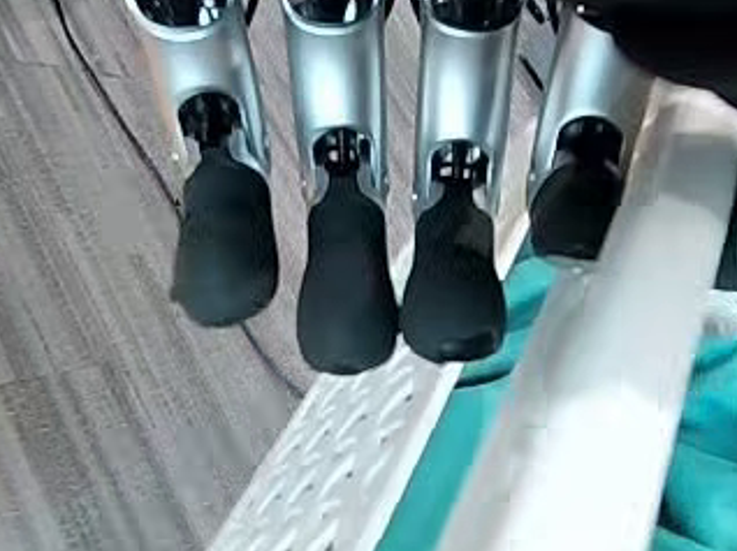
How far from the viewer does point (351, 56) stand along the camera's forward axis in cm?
11.6

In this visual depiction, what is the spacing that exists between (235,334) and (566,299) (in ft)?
2.947

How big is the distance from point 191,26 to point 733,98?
7.8 centimetres

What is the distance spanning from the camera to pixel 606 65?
0.098 metres

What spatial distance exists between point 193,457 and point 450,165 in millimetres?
760

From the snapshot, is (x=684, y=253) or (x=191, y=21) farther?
(x=191, y=21)

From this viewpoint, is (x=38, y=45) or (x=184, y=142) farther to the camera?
(x=38, y=45)

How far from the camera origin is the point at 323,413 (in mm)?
168

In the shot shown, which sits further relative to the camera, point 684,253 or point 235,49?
point 235,49

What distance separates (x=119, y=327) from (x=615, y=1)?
2.782 ft

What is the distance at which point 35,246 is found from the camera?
0.845 m

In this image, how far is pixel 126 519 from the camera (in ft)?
2.393

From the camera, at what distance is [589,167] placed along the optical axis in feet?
0.340

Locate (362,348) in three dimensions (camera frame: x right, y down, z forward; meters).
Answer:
(-0.001, 0.011, 0.109)

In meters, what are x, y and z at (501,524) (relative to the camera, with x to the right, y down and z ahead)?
(0.012, 0.023, 0.065)

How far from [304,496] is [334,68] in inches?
3.24

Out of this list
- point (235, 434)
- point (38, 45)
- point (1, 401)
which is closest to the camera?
point (1, 401)

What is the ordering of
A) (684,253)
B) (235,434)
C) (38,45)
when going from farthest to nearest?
(38,45), (235,434), (684,253)

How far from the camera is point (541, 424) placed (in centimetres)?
7.1

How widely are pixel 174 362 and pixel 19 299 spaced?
0.178 metres

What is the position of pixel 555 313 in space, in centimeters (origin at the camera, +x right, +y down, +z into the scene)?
(2.2, 0.4, 8.2)

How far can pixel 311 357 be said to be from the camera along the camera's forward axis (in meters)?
0.111

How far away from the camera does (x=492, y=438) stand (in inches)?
2.93
